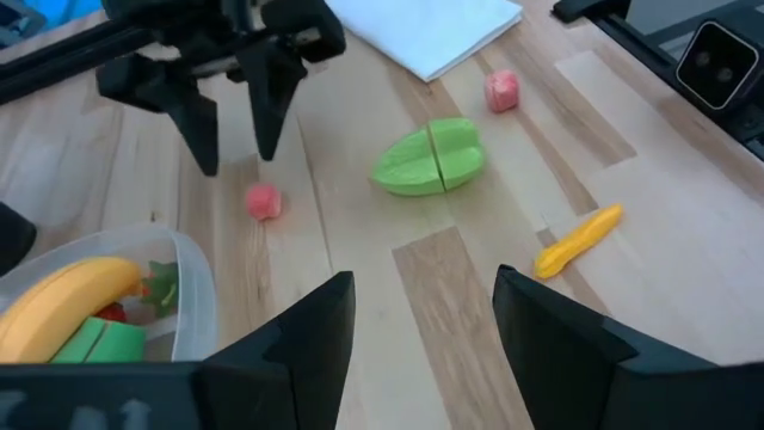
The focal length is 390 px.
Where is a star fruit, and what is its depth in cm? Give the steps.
Position in the image: (430, 158)
Opposite edges: (381, 185), (479, 136)
Apparent size = √((479 − 381)² + (185 − 136)²) = 110 px
True size ≈ 7.2 cm
Distance = focal length × true size ÷ apparent size = 390 × 7.2 ÷ 110 = 25.5 cm
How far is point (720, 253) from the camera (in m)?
0.211
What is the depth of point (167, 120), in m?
0.413
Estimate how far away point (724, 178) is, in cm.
23.3
